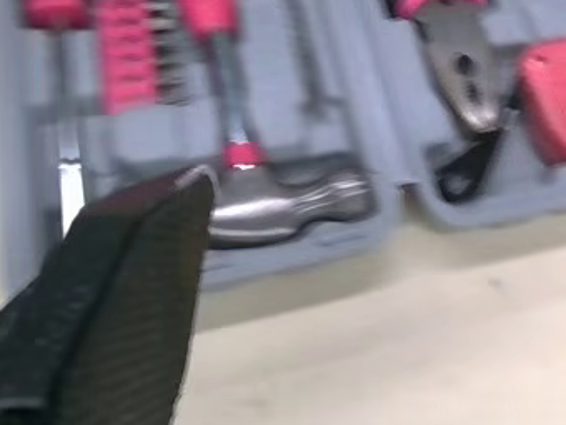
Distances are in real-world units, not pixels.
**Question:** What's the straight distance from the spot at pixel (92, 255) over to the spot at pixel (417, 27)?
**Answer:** 192 millimeters.

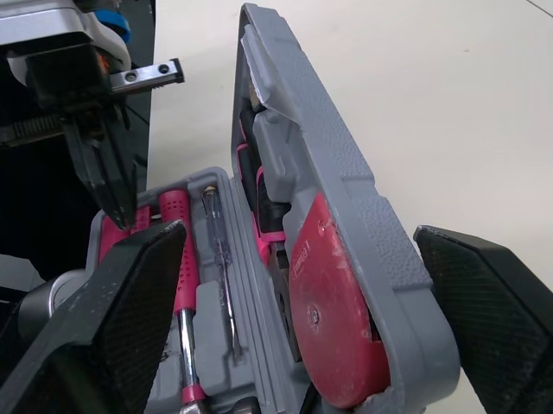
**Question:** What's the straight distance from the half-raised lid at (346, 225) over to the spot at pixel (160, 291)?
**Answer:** 46 millimeters.

